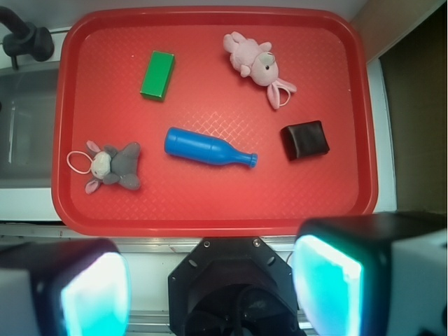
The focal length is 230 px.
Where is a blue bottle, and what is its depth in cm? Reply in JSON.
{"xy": [184, 143], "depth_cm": 26.0}
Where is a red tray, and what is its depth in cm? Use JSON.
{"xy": [187, 199], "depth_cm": 28.2}
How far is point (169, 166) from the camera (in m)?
0.284
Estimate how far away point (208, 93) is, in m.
0.293
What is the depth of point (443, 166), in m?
0.229
